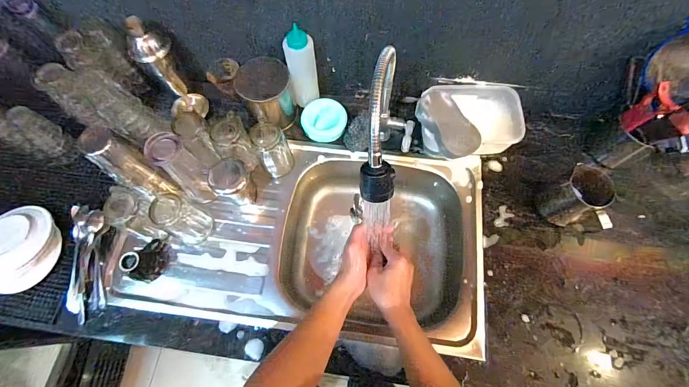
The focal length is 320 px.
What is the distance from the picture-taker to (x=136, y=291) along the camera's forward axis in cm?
62.0

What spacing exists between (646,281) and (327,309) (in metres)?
0.624

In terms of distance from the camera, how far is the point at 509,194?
2.323 feet

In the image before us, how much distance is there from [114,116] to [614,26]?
2.988 feet

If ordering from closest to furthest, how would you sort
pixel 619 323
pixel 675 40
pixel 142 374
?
pixel 675 40, pixel 619 323, pixel 142 374

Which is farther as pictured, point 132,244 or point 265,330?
point 132,244

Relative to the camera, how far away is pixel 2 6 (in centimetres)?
61.9

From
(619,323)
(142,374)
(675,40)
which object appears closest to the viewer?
(675,40)

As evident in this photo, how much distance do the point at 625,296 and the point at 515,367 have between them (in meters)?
0.257

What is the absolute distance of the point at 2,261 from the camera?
584 millimetres

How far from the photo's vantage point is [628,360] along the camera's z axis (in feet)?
1.862

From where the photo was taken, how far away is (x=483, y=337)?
579mm

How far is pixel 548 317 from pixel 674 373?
8.56 inches

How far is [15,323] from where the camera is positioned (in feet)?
2.001

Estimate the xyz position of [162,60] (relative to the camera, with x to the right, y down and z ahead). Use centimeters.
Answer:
(-38.9, -28.4, 68.0)

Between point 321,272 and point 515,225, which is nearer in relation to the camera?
point 515,225

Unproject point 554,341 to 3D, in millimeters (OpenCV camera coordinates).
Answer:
(383, 269, 578)

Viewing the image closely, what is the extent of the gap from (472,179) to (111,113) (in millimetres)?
707

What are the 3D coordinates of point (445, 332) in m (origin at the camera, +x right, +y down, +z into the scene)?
(0.188, 0.258, 0.589)

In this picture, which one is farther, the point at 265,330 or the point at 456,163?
the point at 456,163

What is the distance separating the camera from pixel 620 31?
1.874ft

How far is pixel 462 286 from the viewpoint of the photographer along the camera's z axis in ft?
2.013

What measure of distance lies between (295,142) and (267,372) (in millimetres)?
475
